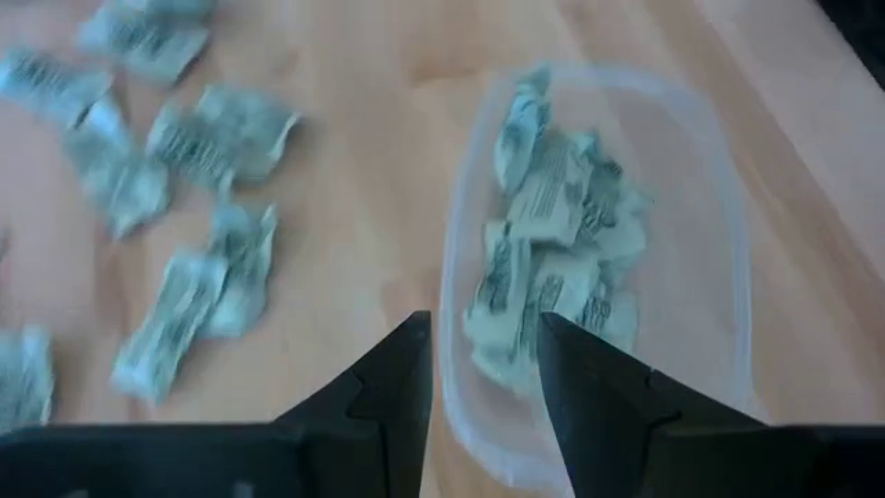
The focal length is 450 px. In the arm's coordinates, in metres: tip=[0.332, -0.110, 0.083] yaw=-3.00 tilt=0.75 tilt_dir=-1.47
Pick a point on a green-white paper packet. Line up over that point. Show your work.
Green-white paper packet: at (47, 85)
Going straight down, the gripper lands at: (465, 373)
Gap right in the picture: about -0.191 m
Gap up in the picture: about 0.124 m
Picture right, in the arm's axes = (cos(yaw), sin(yaw)) = (cos(-3.00), sin(-3.00)) = (-0.990, -0.141)
Picture up, in the arm's axes = (-sin(yaw), cos(yaw)) = (0.141, -0.990)
Move = gap right * picture right + gap up * picture up = -0.191 * (-0.990, -0.141) + 0.124 * (0.141, -0.990) = (0.207, -0.096) m
Target = tip + move = (0.332, -0.110) + (0.207, -0.096) = (0.539, -0.206) m
Distance to move = sqrt(0.207^2 + (-0.096)^2) = 0.228 m
Lined up already (within 0.02 m)? 0.228 >= 0.02, so no
